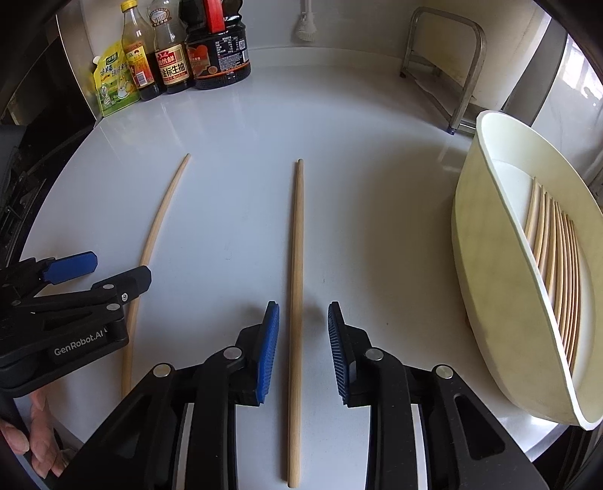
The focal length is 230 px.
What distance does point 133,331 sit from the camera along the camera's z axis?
124 mm

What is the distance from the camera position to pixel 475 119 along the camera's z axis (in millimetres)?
211

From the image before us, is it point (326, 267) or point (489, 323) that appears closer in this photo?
point (489, 323)

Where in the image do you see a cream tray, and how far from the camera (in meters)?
(490, 241), 0.088 meters

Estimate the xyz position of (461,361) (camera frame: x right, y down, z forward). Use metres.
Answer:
(0.106, 0.070, 0.117)

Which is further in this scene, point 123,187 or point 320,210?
point 123,187

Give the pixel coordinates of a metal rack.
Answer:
[445, 63]

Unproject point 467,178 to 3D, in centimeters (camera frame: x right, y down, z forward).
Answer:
(10.9, -5.2, 11.9)

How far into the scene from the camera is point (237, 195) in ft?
0.57

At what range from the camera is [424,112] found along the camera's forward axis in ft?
0.83

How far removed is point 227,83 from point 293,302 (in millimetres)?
360

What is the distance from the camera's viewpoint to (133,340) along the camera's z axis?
122mm

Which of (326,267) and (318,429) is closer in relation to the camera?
(318,429)

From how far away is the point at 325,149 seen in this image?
20.1cm

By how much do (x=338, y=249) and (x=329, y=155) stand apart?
0.10m

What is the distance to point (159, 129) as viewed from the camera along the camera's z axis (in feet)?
0.78

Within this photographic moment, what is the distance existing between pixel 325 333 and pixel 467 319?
0.10 m

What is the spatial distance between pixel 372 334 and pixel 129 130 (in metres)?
0.42

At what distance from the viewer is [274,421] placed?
0.348ft
